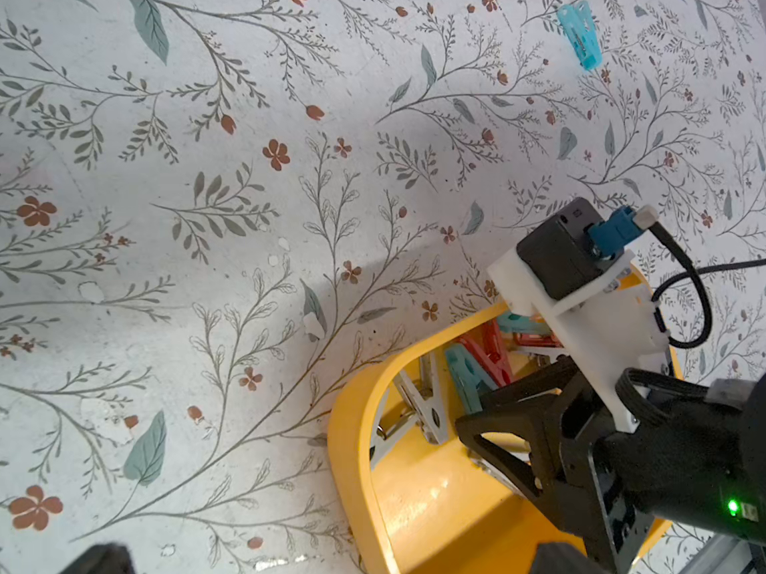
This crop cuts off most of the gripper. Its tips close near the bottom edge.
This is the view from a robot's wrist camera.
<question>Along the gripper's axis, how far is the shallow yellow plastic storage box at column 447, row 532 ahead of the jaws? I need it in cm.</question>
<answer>Approx. 13.2 centimetres.</answer>
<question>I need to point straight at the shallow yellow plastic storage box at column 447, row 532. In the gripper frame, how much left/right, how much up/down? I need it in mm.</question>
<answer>You'd move 62 millimetres to the right and 157 millimetres down.</answer>
